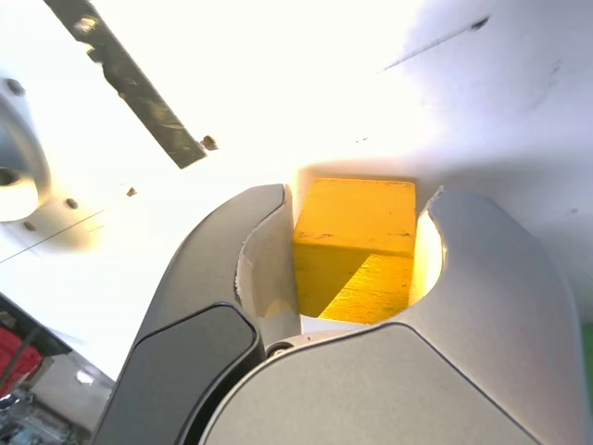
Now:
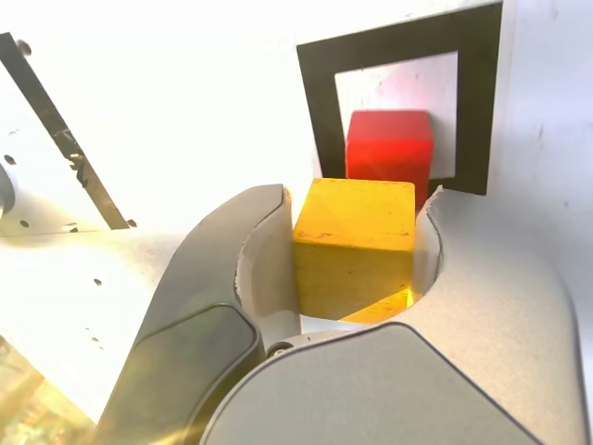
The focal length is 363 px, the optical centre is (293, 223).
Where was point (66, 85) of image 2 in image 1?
out of view
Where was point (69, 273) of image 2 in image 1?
[149, 271]
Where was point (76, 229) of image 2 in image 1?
[137, 186]
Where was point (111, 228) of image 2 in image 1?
[185, 165]
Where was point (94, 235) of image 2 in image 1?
[163, 188]
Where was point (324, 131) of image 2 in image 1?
out of view
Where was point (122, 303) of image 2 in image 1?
hidden
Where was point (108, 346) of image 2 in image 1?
hidden
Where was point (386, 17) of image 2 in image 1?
out of view
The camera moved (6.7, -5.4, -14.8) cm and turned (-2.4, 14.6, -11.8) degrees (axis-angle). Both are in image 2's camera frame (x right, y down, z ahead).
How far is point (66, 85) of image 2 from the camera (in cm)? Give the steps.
Same point in image 1: out of view, so can't triangulate
Estimated depth ≈ 23.1 cm
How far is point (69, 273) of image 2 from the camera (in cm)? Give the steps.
Same point in image 1: (149, 271)
Lens distortion: small
Corrected for the turn = (149, 271) rotated by (2.4, -14.6, 11.8) degrees = (22, 216)
Disparity in y = 216 - 273 = -57 px
Pixels from centre = 216 - 223 = -7 px
Depth = (focal length * move down - pixels from centre * move ahead) / disparity = (363 * (-5.4) - (-7) * (-14.8)) / (-57) = (-1960.2 - 103.6) / (-57) = -2063.8 / (-57) = 36.2 cm
